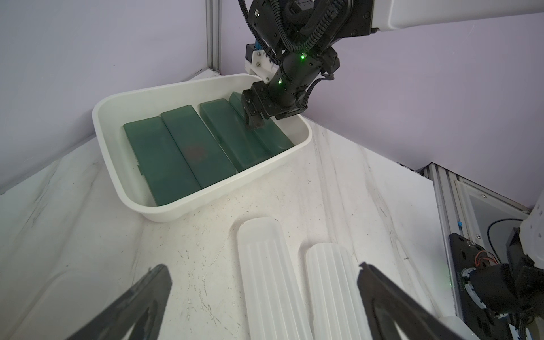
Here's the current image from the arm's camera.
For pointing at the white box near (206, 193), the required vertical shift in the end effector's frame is down.
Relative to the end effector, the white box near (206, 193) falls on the left.
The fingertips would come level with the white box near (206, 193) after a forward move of 0.167 meters.
